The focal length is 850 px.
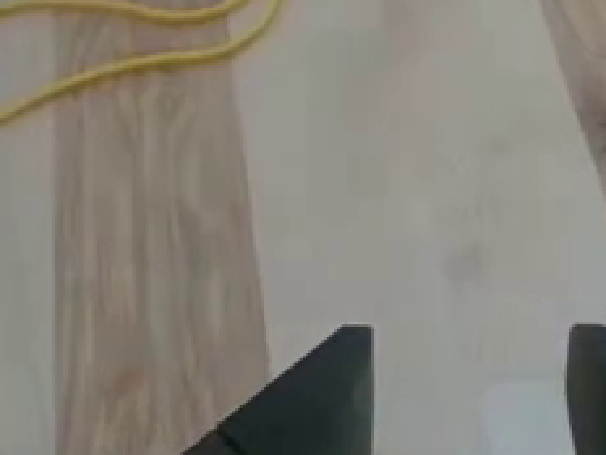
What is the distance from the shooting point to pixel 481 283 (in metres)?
0.20

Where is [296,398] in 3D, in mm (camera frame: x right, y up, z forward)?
(0, -16, 82)

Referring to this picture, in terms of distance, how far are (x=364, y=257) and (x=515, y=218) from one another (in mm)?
39

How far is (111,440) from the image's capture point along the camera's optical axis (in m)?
0.18

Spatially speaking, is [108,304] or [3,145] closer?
[108,304]

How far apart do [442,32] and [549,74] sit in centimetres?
3.2

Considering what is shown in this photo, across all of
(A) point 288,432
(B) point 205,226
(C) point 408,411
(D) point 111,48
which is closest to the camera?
(A) point 288,432

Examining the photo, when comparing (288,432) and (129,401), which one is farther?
(129,401)

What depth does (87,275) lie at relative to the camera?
20.3cm

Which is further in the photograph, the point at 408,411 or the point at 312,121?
the point at 312,121

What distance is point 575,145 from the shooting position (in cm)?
21.3

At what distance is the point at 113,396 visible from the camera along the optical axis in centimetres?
18.9

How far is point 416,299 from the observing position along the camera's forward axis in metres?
0.20

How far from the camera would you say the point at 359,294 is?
19.7 cm

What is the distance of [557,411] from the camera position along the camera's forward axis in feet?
0.60

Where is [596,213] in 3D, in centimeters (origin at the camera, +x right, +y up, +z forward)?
(7.3, 0.4, 20.4)

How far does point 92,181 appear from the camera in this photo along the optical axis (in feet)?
0.70

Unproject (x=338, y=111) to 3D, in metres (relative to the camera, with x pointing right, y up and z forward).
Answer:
(0.010, 0.030, 0.221)

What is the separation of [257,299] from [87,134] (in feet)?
0.21

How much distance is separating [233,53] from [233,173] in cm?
3.8

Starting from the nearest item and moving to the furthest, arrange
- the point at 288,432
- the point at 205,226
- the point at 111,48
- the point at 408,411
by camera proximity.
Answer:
the point at 288,432
the point at 408,411
the point at 205,226
the point at 111,48

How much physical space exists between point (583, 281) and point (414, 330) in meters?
0.04
